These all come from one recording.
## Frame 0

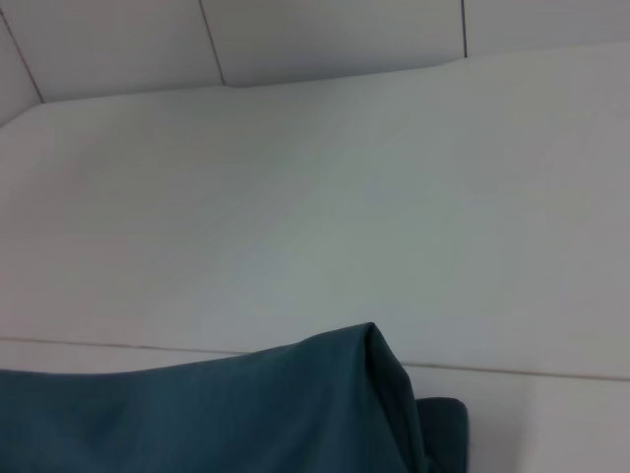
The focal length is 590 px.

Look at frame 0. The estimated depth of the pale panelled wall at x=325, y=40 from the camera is 0.906 m.
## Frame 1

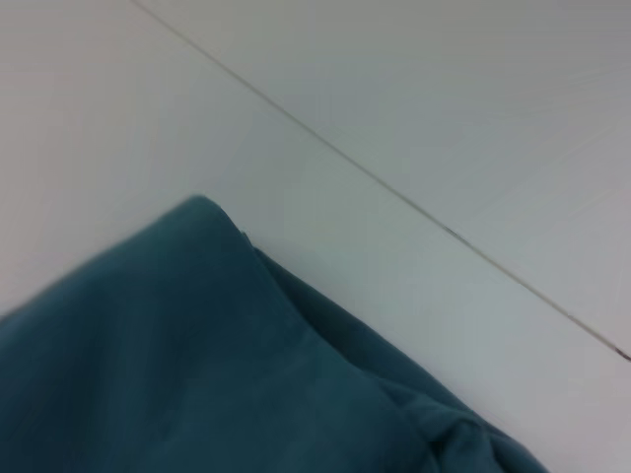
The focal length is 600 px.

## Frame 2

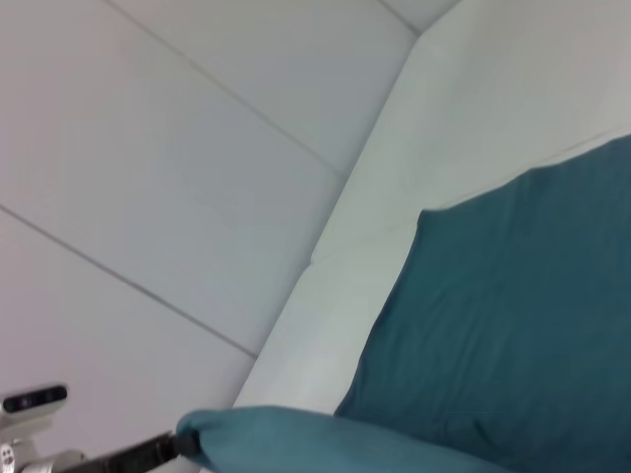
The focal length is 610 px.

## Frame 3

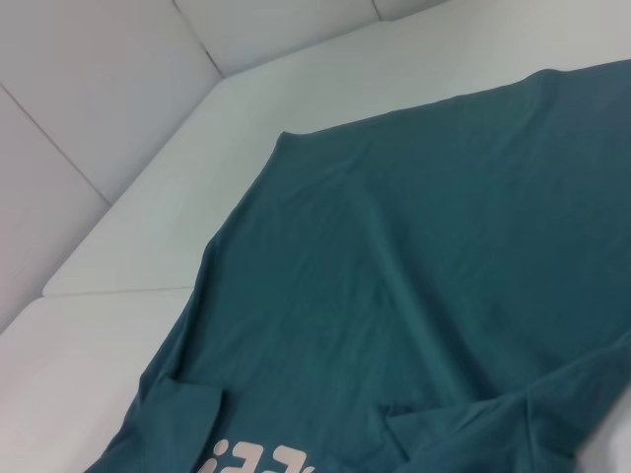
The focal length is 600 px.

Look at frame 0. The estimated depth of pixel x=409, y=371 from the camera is 0.395 m.
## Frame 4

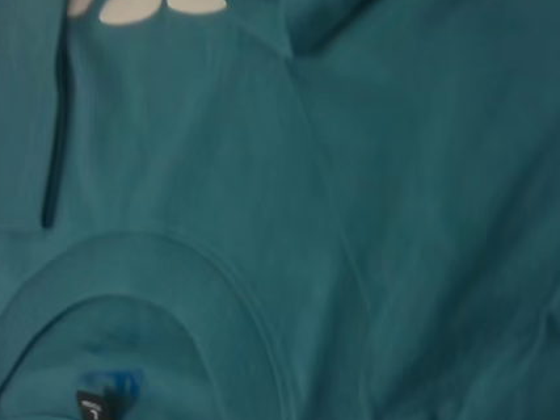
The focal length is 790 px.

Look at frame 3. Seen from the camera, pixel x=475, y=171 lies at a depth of 0.570 m.
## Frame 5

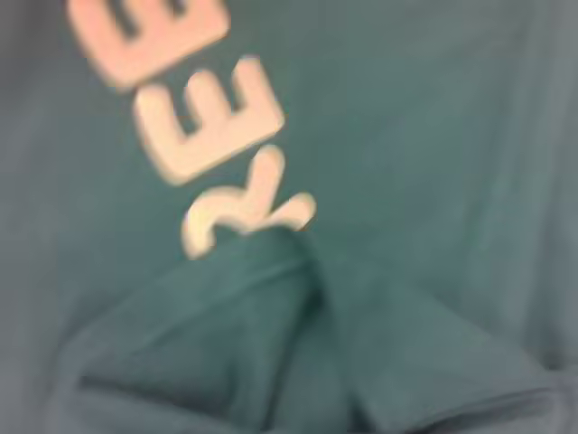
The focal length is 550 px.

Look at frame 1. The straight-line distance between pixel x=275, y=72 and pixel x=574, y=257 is 0.227 m.
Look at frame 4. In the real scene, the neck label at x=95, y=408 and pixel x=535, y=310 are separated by 0.163 m, point to point.
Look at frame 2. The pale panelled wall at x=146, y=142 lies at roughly 1.034 m from the camera.
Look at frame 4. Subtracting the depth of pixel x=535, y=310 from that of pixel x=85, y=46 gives 0.152 m.
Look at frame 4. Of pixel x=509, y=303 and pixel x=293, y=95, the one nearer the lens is pixel x=509, y=303.
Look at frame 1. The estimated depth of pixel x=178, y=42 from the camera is 0.417 m.
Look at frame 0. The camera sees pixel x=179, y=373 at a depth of 0.435 m.
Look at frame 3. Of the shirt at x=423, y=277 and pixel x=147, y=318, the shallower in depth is the shirt at x=423, y=277.
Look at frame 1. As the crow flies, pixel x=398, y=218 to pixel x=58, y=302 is 0.184 m.
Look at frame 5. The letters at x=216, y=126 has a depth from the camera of 0.208 m.
